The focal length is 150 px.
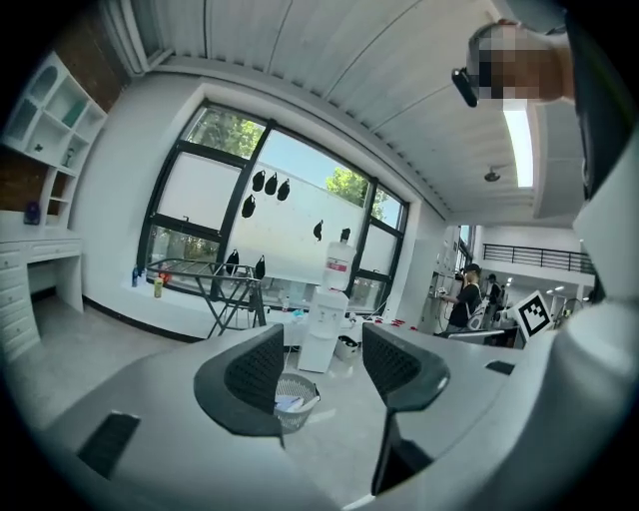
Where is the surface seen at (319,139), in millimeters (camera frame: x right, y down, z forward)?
(-41, -1480, 1672)

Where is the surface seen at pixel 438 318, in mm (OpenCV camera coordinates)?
(2123, 1199, 2250)

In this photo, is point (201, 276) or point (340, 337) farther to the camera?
point (340, 337)

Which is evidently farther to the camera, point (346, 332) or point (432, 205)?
point (432, 205)

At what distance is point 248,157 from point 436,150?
7.820 feet

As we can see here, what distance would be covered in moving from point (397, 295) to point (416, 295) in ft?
1.141

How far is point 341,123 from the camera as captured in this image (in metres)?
1.433

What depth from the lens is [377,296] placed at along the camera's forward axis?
2594mm

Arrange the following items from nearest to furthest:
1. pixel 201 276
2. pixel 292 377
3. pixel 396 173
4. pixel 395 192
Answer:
pixel 201 276
pixel 292 377
pixel 396 173
pixel 395 192

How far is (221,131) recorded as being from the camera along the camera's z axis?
1.261 meters

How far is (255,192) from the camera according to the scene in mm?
1536

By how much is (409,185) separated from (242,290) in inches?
115.11

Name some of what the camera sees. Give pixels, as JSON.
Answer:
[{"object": "basket", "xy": [297, 398]}]

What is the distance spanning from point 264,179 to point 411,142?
6.395 feet

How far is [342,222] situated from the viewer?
6.825ft

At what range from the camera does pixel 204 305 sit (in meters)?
1.205

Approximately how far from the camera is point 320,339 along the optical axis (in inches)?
50.37

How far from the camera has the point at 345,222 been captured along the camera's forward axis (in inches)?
82.82
